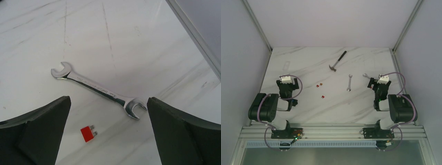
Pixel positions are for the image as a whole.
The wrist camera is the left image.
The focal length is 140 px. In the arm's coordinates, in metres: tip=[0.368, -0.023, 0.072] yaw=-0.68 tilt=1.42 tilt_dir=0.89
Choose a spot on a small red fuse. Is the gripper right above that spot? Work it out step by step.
Small red fuse: at (87, 133)
Where the gripper would land: (107, 117)
Gap right in the image ≈ -0.027 m
Gap up in the image ≈ -0.024 m
Image right, in the arm's axes = (cos(yaw), sin(yaw)) = (cos(-0.68), sin(-0.68)) = (0.778, -0.629)
Image up, in the arm's axes = (-sin(yaw), cos(yaw)) = (0.629, 0.778)
Move = gap right × image right + gap up × image up = -0.027 × (0.778, -0.629) + (-0.024) × (0.629, 0.778) = (-0.036, -0.002) m
New position = tip + move = (0.368, -0.023) + (-0.036, -0.002) = (0.332, -0.025) m
Distance to move = √((-0.036)² + (-0.002)²) = 0.036 m
Lined up (within 0.02 m)? 0.036 ≥ 0.02, so no
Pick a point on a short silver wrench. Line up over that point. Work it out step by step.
Short silver wrench: at (98, 90)
Where the gripper would land: (107, 117)
Gap right in the image ≈ -0.015 m
Gap up in the image ≈ 0.043 m
Image right, in the arm's axes = (cos(yaw), sin(yaw)) = (cos(-0.68), sin(-0.68)) = (0.778, -0.629)
Image up, in the arm's axes = (-sin(yaw), cos(yaw)) = (0.629, 0.778)
Move = gap right × image right + gap up × image up = -0.015 × (0.778, -0.629) + 0.043 × (0.629, 0.778) = (0.015, 0.043) m
New position = tip + move = (0.368, -0.023) + (0.015, 0.043) = (0.383, 0.020) m
Distance to move = √(0.015² + 0.043²) = 0.046 m
Lined up already (within 0.02 m)? 0.046 ≥ 0.02, so no
